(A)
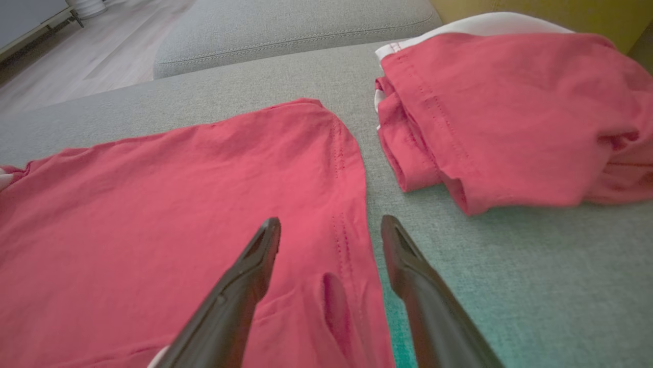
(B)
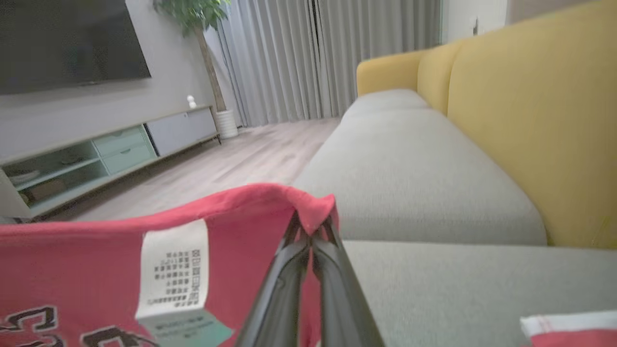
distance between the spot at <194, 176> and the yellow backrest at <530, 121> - 210.8 cm
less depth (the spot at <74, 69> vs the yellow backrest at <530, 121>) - The yellow backrest at <530, 121>
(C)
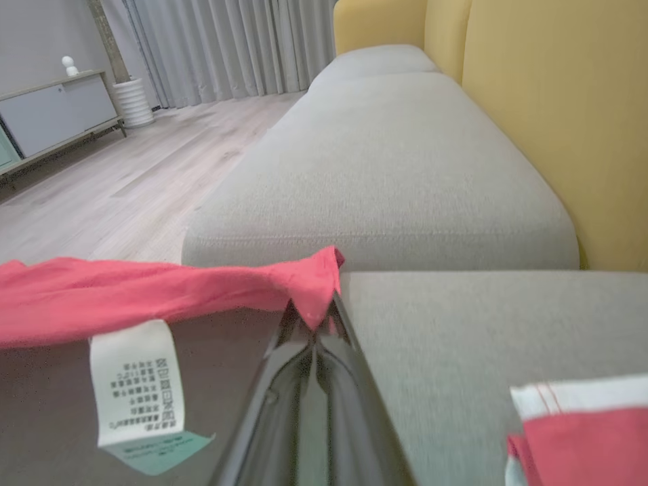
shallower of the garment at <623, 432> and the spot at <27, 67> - The garment at <623, 432>
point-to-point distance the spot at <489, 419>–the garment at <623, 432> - 5.8 cm
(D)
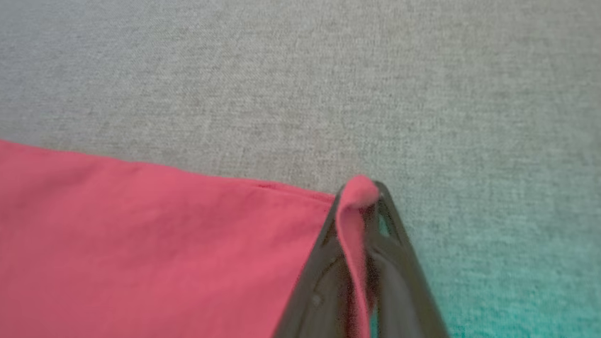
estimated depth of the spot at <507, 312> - 7.9 cm
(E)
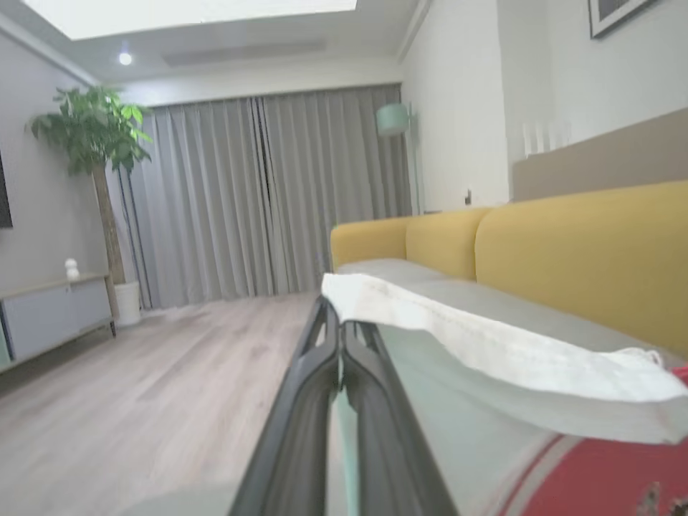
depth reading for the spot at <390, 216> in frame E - 377.7 cm
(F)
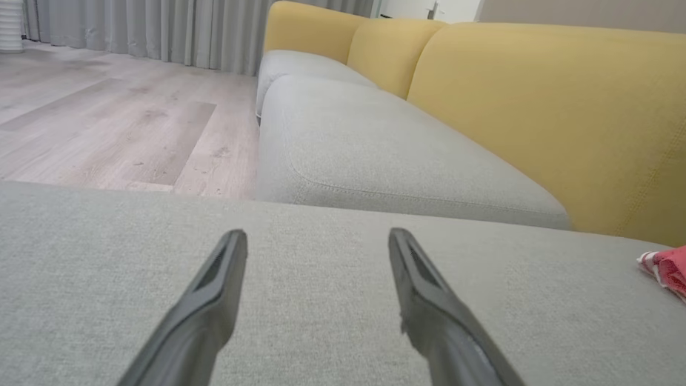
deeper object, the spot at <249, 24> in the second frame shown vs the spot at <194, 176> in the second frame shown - The spot at <249, 24> in the second frame shown
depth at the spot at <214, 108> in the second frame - 331.6 cm
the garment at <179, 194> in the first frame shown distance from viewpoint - 15.5 cm
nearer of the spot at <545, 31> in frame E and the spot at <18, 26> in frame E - The spot at <545, 31> in frame E
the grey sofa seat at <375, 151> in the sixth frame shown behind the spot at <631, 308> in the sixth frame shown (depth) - 36.0 cm
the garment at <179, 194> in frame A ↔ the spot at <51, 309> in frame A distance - 8.5 cm
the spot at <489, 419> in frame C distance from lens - 17.2 cm
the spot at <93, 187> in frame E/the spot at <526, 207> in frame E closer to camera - The spot at <526, 207> in frame E
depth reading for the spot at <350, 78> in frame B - 326.0 cm
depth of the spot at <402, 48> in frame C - 195.6 cm
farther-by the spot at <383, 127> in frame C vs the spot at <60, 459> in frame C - 52.9 cm
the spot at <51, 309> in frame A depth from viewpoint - 12.1 cm
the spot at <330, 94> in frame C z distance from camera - 105.1 cm
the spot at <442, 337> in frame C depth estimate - 22.6 cm
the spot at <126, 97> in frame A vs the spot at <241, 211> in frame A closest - The spot at <241, 211> in frame A
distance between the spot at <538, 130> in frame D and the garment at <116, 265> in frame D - 13.0 cm
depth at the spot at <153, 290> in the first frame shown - 12.3 cm
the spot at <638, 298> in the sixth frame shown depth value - 32.6 cm
